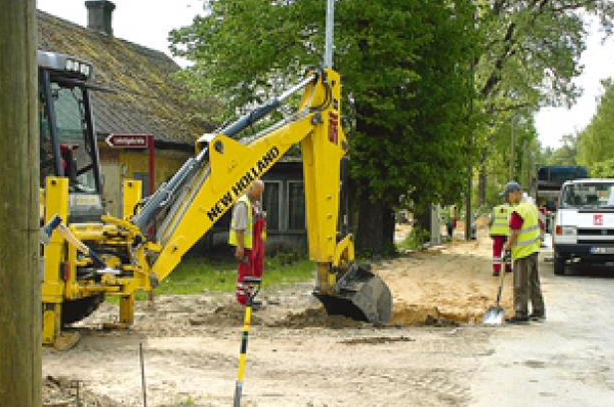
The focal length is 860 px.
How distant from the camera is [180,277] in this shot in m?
19.2

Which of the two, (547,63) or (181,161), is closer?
(181,161)

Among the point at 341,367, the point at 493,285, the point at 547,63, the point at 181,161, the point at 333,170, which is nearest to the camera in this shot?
the point at 341,367

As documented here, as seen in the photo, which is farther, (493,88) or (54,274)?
(493,88)

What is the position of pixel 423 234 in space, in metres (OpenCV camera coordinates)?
(4.41, 1.18, 32.82)

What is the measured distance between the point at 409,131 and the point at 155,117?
331 inches

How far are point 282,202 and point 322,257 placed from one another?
56.3ft

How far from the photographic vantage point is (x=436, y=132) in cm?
2246

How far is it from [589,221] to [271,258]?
951cm

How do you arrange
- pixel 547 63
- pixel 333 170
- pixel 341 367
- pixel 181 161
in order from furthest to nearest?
pixel 547 63
pixel 181 161
pixel 333 170
pixel 341 367

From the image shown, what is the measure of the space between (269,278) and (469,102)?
9008mm

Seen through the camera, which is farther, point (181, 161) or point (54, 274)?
point (181, 161)

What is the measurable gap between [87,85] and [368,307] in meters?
4.64

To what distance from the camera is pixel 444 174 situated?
2275cm

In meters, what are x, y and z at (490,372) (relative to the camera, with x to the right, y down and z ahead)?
(1.84, 1.69, 8.56)

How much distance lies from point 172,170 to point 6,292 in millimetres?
23244

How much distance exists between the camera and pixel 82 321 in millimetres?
11504

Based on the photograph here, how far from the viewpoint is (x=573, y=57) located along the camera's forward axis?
3345 cm

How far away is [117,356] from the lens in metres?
8.75

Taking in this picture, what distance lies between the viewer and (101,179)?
1086cm

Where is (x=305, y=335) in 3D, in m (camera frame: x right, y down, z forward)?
(-0.02, 1.64, 10.58)

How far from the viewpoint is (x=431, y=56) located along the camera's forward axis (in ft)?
73.8

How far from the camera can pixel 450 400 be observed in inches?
291
